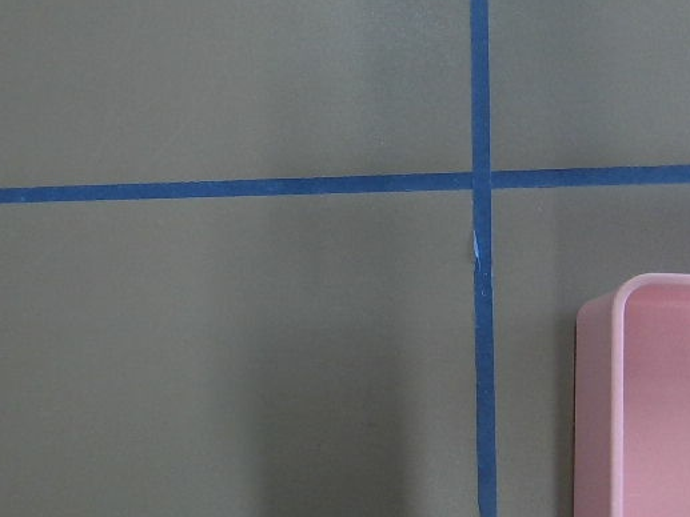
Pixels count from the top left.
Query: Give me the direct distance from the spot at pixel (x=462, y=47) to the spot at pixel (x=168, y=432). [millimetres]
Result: The distance is about 288 mm.
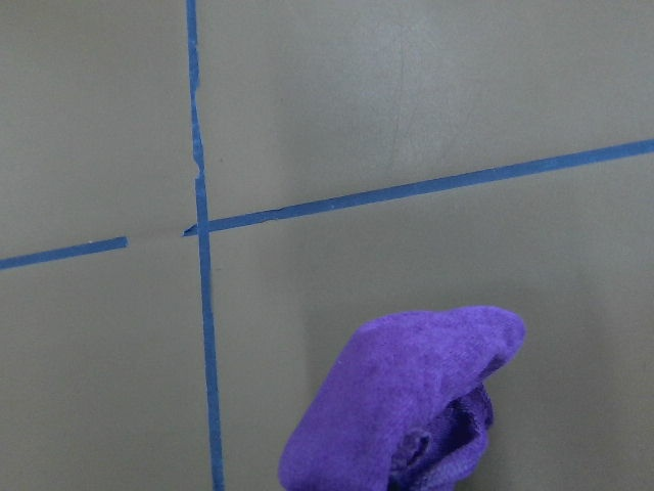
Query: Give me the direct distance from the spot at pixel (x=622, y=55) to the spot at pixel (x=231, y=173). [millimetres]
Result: The distance is about 325 mm.
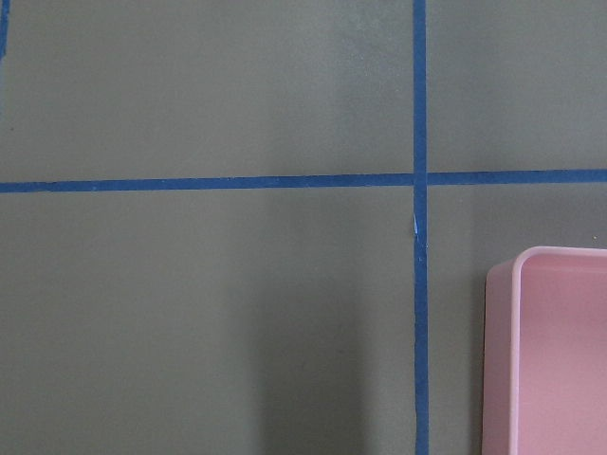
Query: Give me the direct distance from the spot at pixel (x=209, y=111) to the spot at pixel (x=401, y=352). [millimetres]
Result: The distance is about 262 mm.
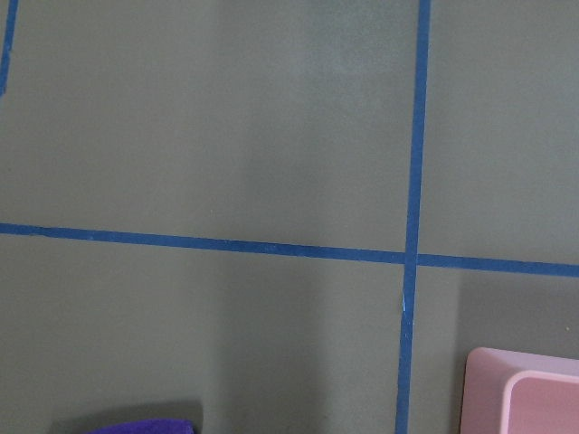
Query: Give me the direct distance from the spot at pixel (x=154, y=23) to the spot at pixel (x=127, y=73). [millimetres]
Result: The distance is about 54 mm.
